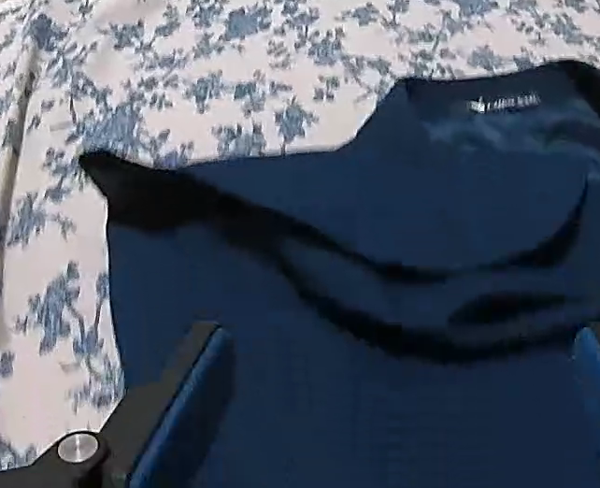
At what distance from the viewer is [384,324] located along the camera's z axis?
0.732 feet

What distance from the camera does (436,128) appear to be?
340 mm

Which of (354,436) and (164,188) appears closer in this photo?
(354,436)

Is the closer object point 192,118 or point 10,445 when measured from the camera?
point 10,445

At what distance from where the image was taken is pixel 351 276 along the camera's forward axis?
0.776 feet

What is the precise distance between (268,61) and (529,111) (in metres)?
0.21

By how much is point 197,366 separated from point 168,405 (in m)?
0.01

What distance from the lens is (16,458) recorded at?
0.22 meters

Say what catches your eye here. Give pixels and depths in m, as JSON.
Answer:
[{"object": "navy shirt", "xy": [464, 401], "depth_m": 0.205}]

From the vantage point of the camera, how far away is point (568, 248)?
22.7 centimetres

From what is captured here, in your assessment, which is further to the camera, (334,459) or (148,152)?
(148,152)

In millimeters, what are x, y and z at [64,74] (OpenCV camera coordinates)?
(-196, -131, 431)

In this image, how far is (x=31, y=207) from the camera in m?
0.33

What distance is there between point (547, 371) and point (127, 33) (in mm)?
442

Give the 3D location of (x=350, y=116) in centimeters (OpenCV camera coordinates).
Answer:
(3.3, -8.5, 37.9)

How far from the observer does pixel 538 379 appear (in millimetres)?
204

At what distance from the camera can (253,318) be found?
9.72 inches

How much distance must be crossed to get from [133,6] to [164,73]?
11.7cm
